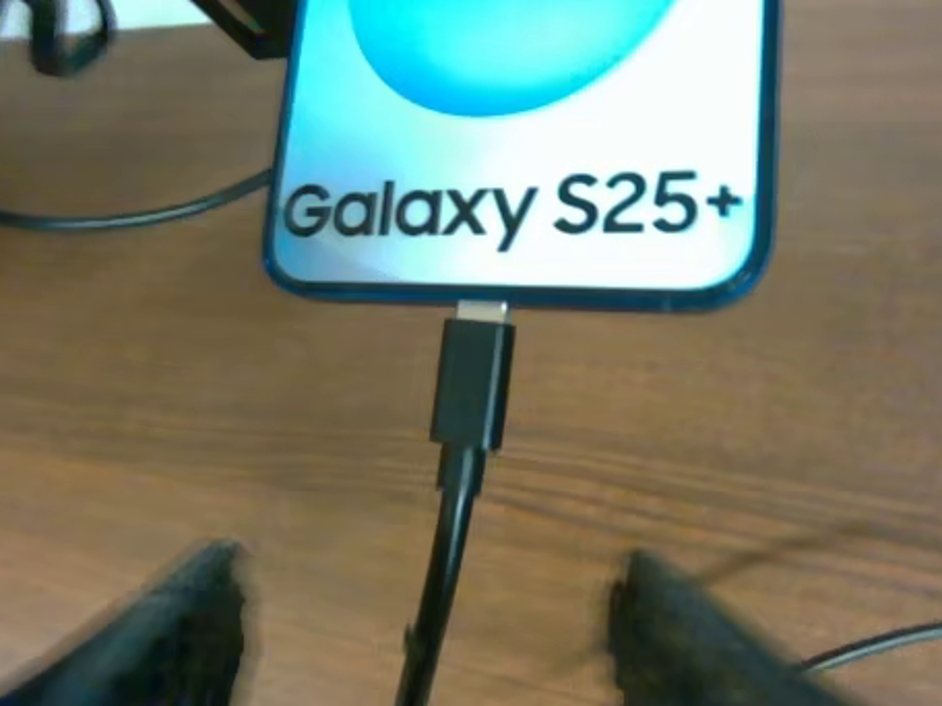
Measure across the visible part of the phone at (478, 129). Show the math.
Physical size ≈ 7.4 cm
Edge pixels: (282, 124), (776, 138)
Size in the image = √((776 − 282)² + (138 − 124)²) = 494 px
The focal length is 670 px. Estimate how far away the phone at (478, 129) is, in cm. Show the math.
Distance = focal length × physical size / size in the image = 670 × 7.4 / 494 = 10.0 cm
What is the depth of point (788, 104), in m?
0.417
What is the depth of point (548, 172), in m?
0.094
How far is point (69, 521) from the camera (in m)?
0.362
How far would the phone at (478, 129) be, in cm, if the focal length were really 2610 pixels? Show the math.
Distance = focal length × physical size / size in the image = 2610 × 7.4 / 494 = 39.1 cm
